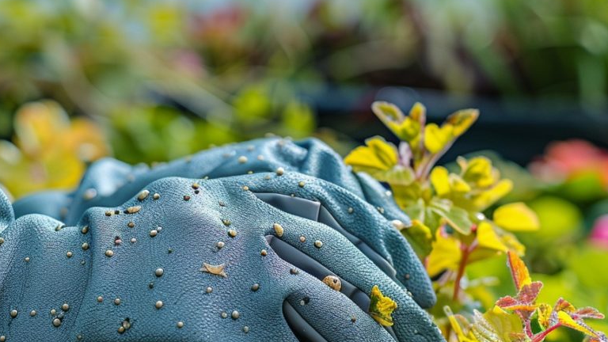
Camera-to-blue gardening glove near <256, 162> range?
Roughly 21.6 inches
